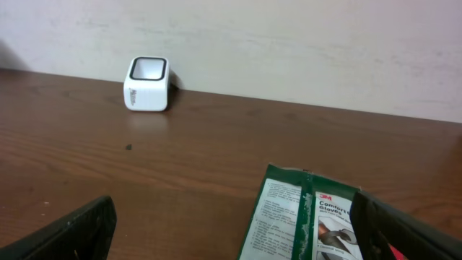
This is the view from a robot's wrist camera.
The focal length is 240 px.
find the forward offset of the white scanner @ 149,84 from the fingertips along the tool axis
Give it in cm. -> Something like 39.3 cm.
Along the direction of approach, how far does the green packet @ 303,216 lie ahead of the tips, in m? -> 0.142 m from the fingertips.
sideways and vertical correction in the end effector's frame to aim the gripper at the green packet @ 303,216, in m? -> Shift 0.089 m right and 0.142 m down.
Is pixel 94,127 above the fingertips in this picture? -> Yes.
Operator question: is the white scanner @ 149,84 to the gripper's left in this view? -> yes
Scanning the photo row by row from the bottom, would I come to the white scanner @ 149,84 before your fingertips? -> No.
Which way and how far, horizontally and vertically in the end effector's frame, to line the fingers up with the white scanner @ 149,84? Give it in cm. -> Go 16.4 cm left and 4.2 cm down.
